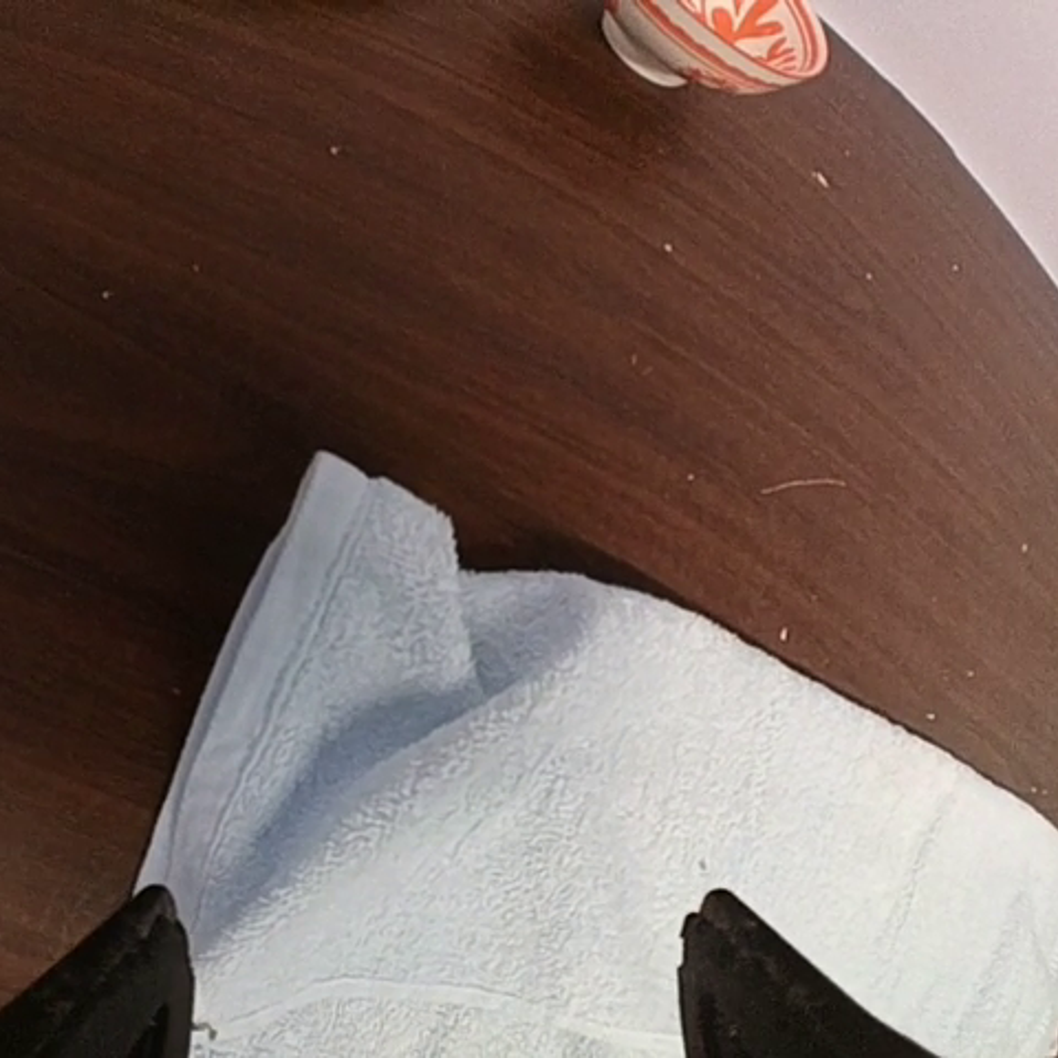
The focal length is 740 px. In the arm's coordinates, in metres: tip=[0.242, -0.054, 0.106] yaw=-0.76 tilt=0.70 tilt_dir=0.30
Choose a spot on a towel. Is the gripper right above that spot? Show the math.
Towel: pixel (461, 792)
Spot straight below the gripper: (303, 823)
Offset right in the picture ≈ 0.042 m
Offset up in the picture ≈ 0.007 m
Picture right, in the arm's axes = (cos(yaw), sin(yaw)) = (cos(-0.76), sin(-0.76)) = (0.725, -0.689)
Picture up, in the arm's axes = (-sin(yaw), cos(yaw)) = (0.689, 0.725)
Move = offset right × picture right + offset up × picture up = 0.042 × (0.725, -0.689) + 0.007 × (0.689, 0.725) = (0.035, -0.024) m
New position = tip + move = (0.242, -0.054) + (0.035, -0.024) = (0.277, -0.078) m
Length of the move = √(0.035² + (-0.024)²) = 0.042 m
Lined up (within 0.02 m)? 0.042 ≥ 0.02, so no
